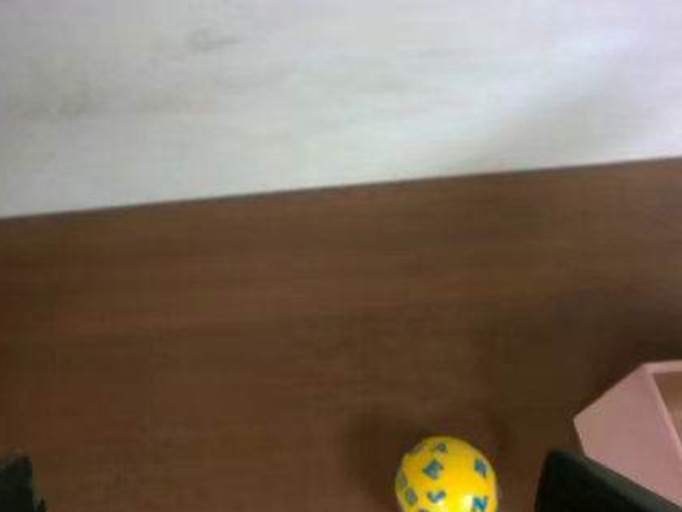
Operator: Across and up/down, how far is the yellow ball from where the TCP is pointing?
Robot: For a straight-on approach to the yellow ball, shift the end effector 9.4 cm to the right and 18.2 cm down.
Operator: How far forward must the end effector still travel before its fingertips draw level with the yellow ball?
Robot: In the pointing direction, the distance still to close between the jaws and the yellow ball is 17.4 cm.
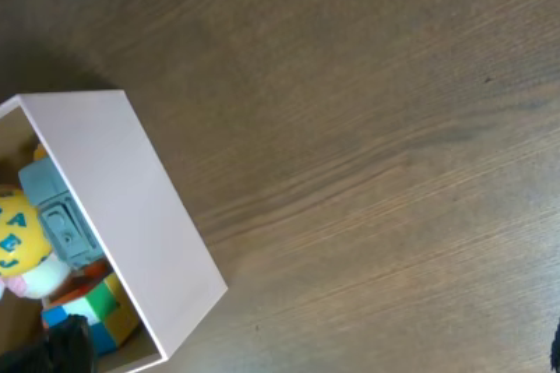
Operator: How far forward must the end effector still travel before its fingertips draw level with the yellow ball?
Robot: In the pointing direction, the distance still to close between the jaws and the yellow ball is 19.6 cm.
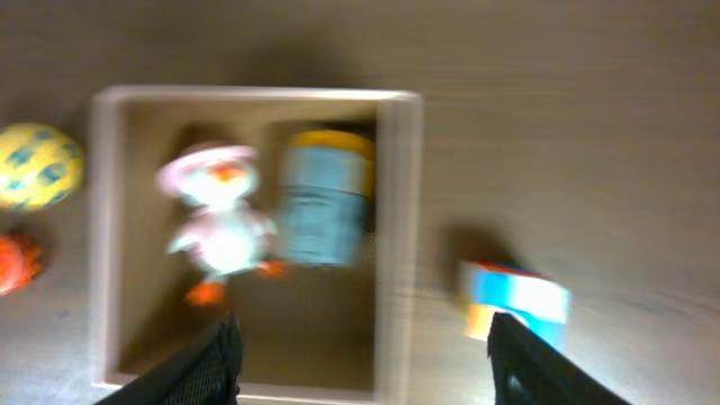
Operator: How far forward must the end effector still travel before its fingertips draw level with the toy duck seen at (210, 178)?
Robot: In the pointing direction, the distance still to close between the jaws and the toy duck seen at (210, 178) is 17.9 cm.
